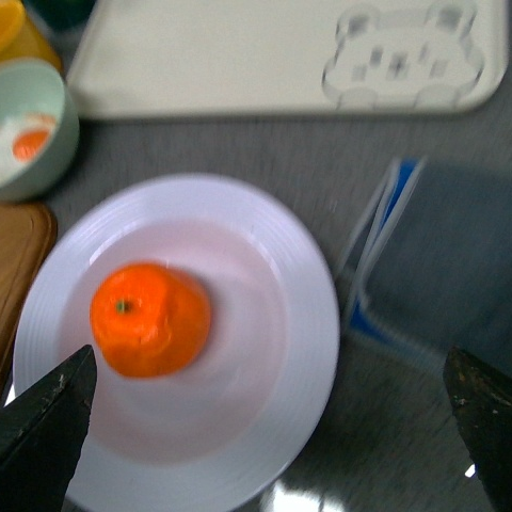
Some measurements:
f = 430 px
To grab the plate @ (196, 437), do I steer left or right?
left

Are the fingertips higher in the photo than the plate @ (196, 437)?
yes

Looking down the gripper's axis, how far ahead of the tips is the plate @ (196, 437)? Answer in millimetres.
90 millimetres

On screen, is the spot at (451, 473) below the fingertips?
yes

